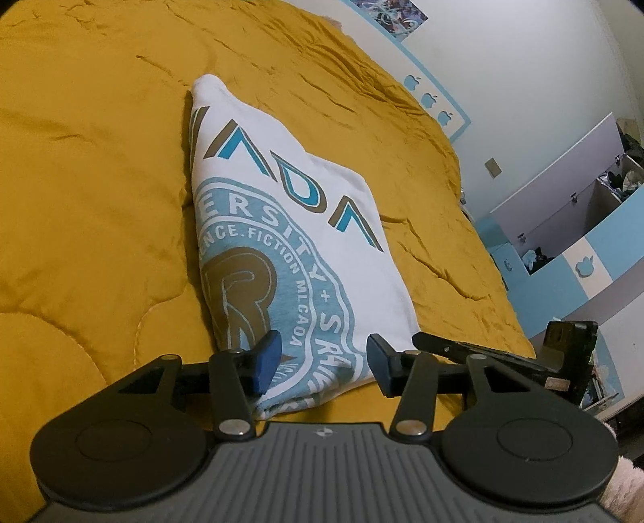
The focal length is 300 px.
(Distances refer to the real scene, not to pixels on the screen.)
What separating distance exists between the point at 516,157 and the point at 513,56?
2.807 feet

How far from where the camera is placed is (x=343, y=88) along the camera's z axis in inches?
46.95

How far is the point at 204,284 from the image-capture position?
0.511ft

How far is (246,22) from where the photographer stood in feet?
2.61

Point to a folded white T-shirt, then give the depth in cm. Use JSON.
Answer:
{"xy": [290, 225], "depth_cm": 21.5}

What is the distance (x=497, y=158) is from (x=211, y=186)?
8.274 feet

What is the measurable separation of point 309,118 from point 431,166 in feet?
3.87

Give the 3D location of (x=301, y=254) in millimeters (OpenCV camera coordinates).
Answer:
(-18, -12, 208)

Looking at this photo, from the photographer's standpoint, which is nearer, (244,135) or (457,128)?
(244,135)

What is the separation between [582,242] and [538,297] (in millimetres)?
487

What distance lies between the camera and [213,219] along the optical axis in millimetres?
173

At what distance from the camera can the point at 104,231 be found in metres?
0.12

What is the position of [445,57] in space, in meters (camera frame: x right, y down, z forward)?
(0.817, -1.483, 1.590)

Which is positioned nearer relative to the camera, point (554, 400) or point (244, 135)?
point (554, 400)

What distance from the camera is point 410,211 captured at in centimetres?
62.8

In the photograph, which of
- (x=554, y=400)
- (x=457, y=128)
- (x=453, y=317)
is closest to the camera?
(x=554, y=400)

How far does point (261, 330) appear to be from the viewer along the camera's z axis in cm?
14.5

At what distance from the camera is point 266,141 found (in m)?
0.29

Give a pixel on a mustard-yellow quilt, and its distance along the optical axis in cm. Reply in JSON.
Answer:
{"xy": [101, 169], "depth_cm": 13.5}
